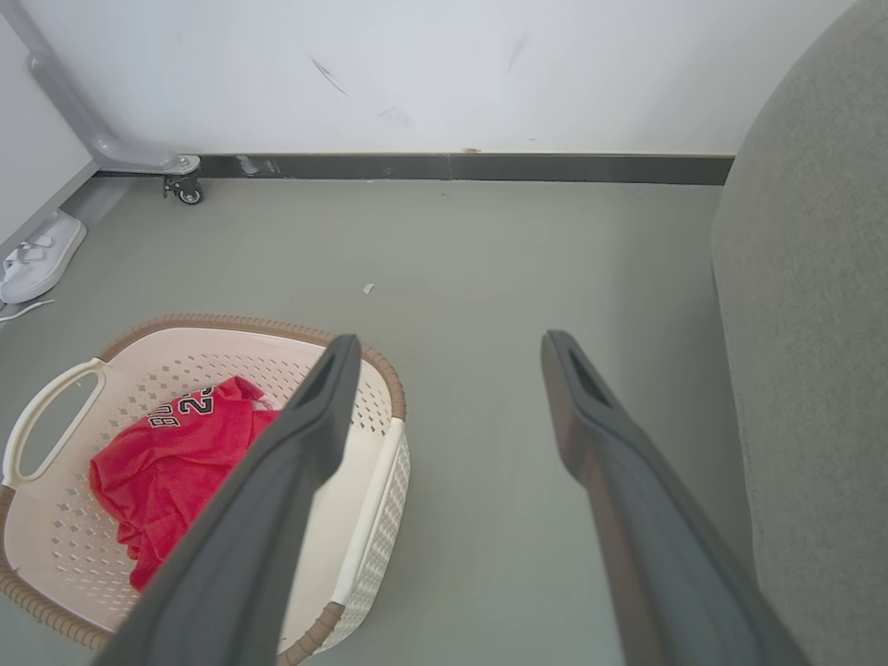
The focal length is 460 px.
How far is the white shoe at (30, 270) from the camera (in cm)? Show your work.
Real size ≈ 16.9 cm
Endpoints: (2, 299), (79, 222)
Apparent size = √((79 - 2)² + (299 - 222)²) = 109 px
Distance from the camera = focal length × real size / apparent size = 460 × 16.9 / 109 = 71.3 cm
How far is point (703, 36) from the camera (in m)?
0.469
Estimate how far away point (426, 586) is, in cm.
38.4
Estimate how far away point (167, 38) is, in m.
0.606
